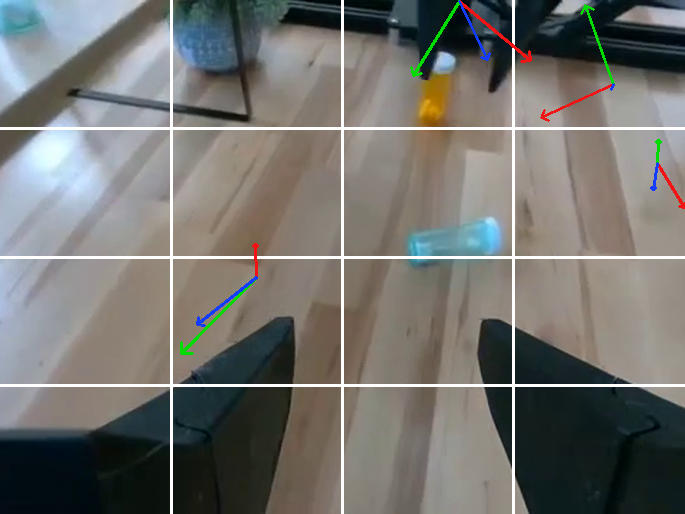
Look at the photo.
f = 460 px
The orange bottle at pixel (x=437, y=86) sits 41.1 centimeters from the camera.
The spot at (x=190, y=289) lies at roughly 31.3 centimeters from the camera.
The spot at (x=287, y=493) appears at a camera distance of 23.2 centimeters.
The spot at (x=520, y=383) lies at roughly 8.6 centimeters from the camera.
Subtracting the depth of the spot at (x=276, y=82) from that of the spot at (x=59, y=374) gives -21.6 centimeters.
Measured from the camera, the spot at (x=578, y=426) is 6.9 centimeters away.
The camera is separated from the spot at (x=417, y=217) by 35.8 centimeters.
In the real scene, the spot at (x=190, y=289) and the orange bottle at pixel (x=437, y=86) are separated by 27.3 centimeters, point to point.
